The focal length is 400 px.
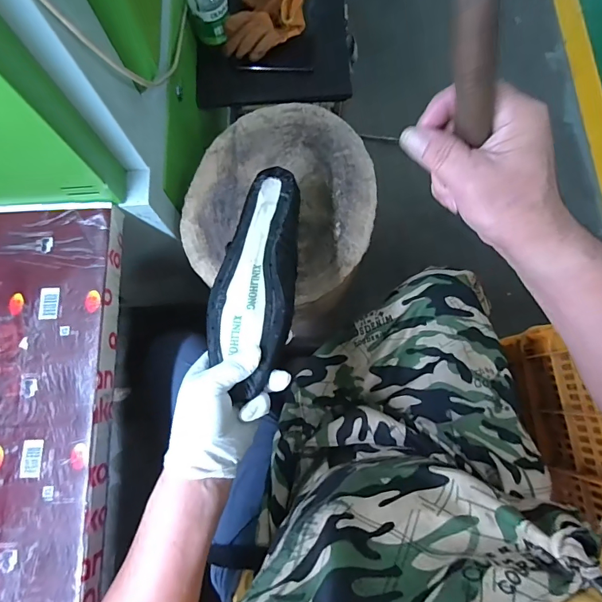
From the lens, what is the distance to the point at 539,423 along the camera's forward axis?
77.7cm

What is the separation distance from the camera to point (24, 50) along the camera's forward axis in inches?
13.15

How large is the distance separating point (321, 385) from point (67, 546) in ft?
1.287

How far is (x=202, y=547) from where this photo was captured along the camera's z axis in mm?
356

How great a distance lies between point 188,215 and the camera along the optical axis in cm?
58.3

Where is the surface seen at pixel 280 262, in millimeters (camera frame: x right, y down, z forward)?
(-24, -44, 454)

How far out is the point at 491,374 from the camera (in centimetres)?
57.8

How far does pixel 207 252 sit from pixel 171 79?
29.7 centimetres

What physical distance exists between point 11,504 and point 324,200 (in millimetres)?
526

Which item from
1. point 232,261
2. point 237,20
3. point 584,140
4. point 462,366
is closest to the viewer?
point 232,261

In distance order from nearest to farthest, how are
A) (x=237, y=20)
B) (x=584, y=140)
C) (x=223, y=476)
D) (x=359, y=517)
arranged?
(x=359, y=517) → (x=223, y=476) → (x=237, y=20) → (x=584, y=140)

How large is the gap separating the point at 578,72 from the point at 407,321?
129.2cm

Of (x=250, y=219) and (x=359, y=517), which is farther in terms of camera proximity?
(x=250, y=219)

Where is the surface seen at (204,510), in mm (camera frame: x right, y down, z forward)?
(-86, 186, 356)

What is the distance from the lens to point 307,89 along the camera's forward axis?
787 millimetres

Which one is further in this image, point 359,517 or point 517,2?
point 517,2

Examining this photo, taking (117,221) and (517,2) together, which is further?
(517,2)

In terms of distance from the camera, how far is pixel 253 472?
56.1 centimetres

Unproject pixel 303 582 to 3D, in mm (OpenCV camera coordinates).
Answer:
(1, 194, 282)

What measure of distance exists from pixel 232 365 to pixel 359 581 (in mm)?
199

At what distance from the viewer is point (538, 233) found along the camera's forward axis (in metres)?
0.271

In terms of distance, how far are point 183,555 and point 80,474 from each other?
0.550 ft

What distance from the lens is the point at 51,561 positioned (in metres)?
0.413
